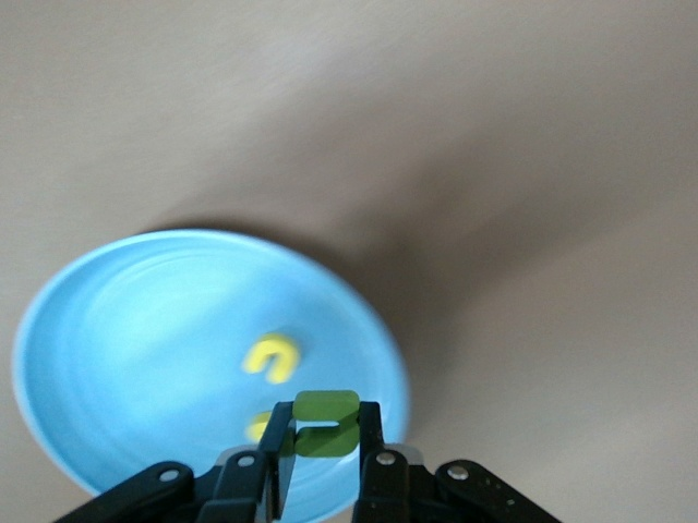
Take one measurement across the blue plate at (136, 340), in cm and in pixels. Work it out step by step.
Physical size ≈ 18.3 cm
Edge pixels: (15, 381), (378, 319)
Size in the image = √((378 - 15)² + (381 - 319)²) = 368 px
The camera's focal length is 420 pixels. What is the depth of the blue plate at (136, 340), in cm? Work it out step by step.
Distance = focal length × physical size / size in the image = 420 × 18.3 / 368 = 20.9 cm
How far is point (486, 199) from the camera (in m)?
0.20
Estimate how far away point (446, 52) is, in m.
0.18
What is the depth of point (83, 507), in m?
0.10
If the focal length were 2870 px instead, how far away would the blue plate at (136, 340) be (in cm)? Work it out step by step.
Distance = focal length × physical size / size in the image = 2870 × 18.3 / 368 = 142.7 cm
